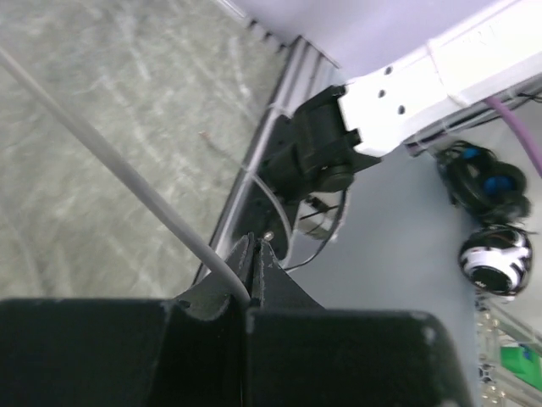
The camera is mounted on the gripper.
From the camera, the surface at (500, 354) is more distant than the surface at (295, 104) by 10.2 centimetres.
From the viewpoint of this photo, the surface at (268, 176) is 39.9 centimetres away.
The camera is separated from the surface at (320, 248) by 37.0 centimetres.
Going straight from the surface at (268, 176) to the surface at (298, 258) covers 10.6 centimetres.
In the comparison between the surface at (298, 258) and the surface at (174, 244), the closer to the camera is the surface at (174, 244).
From the lens, the surface at (99, 198) is about 30.1 centimetres away.
The distance separating the surface at (500, 354) and the surface at (174, 244) is roughly 62.7 centimetres.
